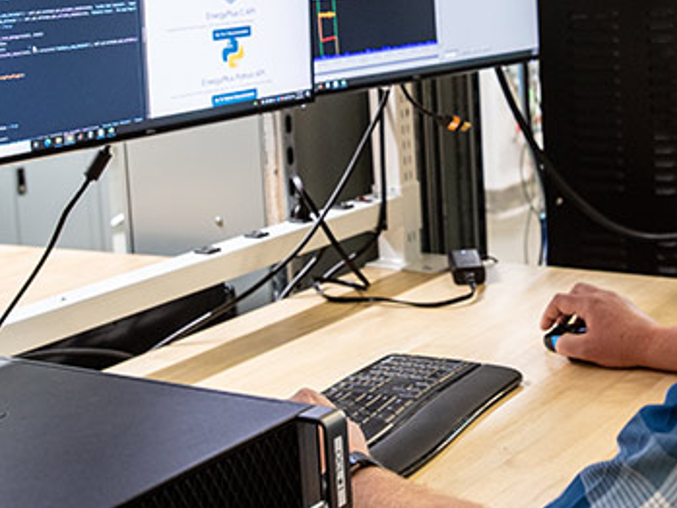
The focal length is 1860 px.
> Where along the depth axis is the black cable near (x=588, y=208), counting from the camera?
2.48 metres.
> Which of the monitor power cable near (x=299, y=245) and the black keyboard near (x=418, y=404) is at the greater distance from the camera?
The monitor power cable.
